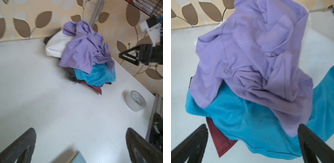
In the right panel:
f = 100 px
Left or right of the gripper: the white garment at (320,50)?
right
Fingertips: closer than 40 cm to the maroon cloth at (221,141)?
yes
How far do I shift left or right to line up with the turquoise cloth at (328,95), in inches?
right by 7.5 in
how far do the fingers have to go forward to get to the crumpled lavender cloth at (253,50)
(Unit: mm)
118 mm
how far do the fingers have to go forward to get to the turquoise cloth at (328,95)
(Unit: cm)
12.9 cm
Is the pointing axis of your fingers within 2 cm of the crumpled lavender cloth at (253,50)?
no
